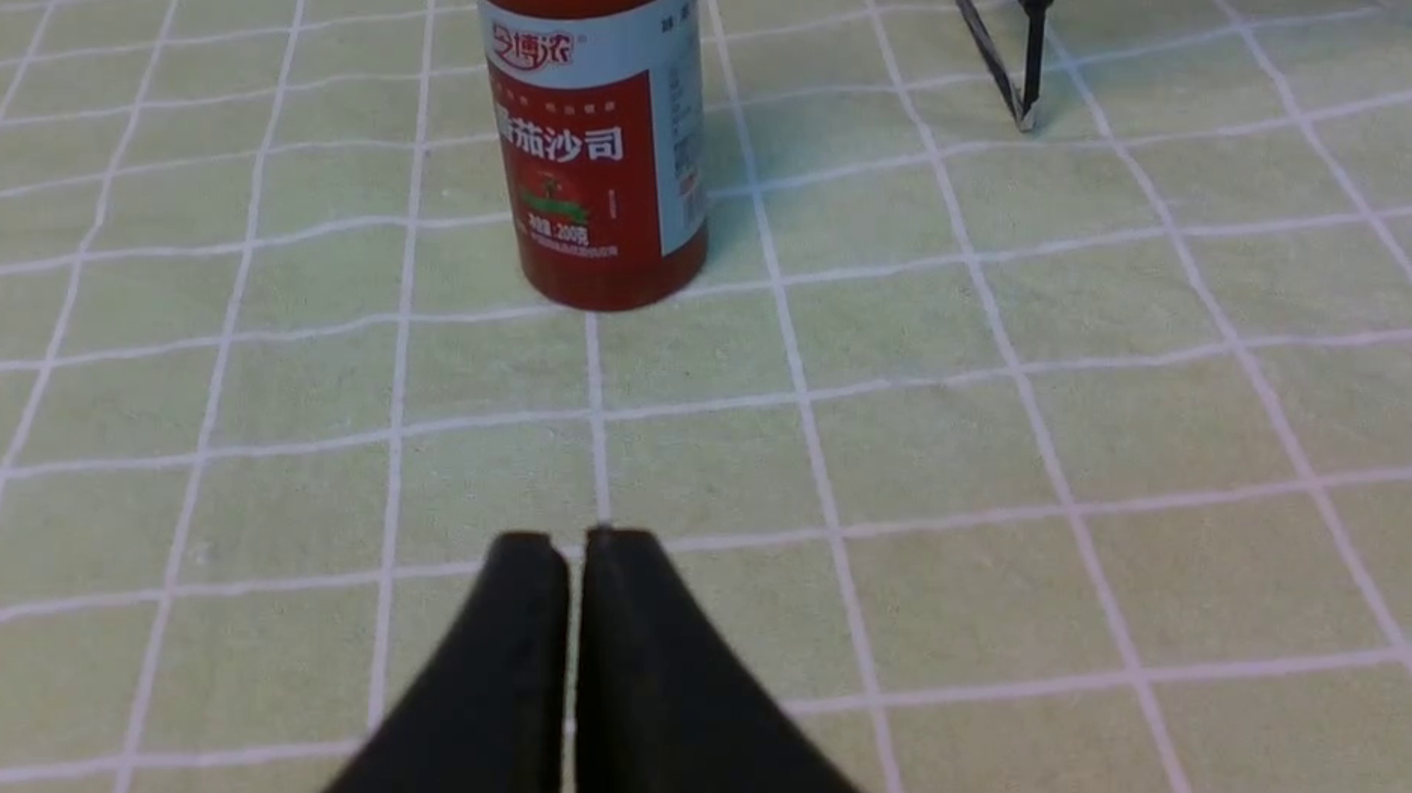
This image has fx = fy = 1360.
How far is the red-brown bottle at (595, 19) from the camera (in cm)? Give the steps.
Real size: about 4.8 cm
Endpoints: (481, 24), (697, 15)
Size in the image = sqrt((697 - 481)^2 + (24 - 15)^2) = 216 px
Distance = focal length * real size / size in the image = 1360 * 4.8 / 216 = 30.2 cm
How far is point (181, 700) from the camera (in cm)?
27.8
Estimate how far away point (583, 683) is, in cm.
10.3
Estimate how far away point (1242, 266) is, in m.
0.333
